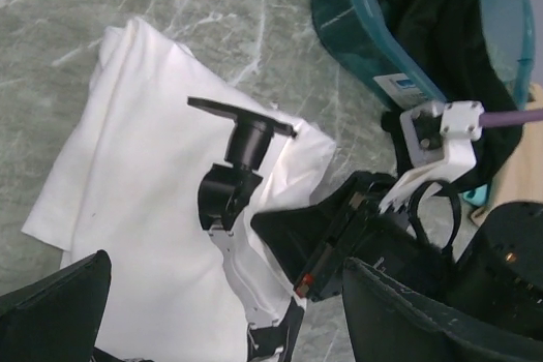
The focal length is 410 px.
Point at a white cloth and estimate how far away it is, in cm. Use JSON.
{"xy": [121, 187], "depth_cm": 27.6}
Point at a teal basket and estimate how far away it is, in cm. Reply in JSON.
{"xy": [349, 22], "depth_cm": 37.5}
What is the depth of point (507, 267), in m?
0.175
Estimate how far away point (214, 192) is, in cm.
30.7
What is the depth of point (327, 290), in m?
0.281
